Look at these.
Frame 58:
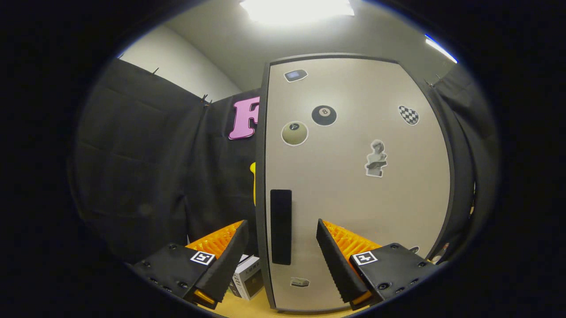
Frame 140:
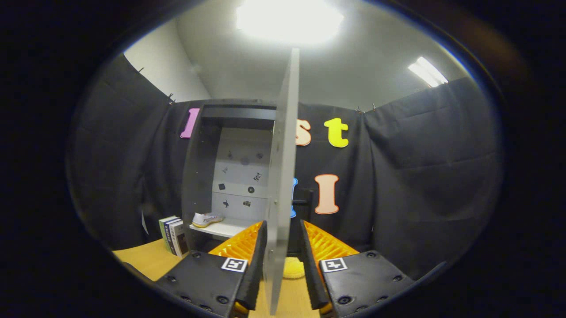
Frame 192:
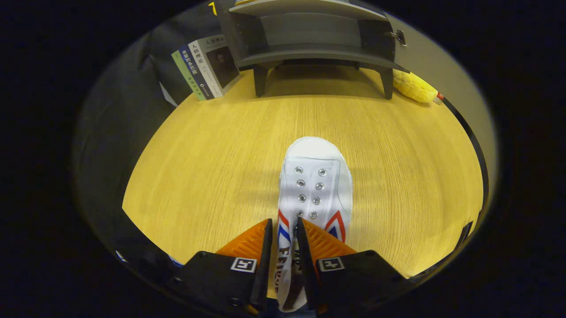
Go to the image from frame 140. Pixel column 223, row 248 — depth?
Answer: about 7.8cm
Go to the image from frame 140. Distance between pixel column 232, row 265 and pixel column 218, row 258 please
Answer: about 1.1cm
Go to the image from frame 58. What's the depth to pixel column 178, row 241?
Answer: about 55.9cm
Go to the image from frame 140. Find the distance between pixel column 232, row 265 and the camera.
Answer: about 5.6cm
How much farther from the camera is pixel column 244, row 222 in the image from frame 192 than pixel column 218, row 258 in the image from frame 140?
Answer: 10.5cm
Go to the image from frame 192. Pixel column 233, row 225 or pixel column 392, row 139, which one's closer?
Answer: pixel column 233, row 225
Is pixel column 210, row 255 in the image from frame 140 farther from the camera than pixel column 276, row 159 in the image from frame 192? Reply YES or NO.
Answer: NO
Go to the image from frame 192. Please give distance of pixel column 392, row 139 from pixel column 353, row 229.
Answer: about 17.3cm
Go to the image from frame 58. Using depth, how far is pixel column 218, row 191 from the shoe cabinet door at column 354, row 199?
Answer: about 74.7cm
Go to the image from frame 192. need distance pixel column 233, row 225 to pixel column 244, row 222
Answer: about 1.7cm
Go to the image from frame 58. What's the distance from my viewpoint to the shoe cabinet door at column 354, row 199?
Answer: about 18.2cm
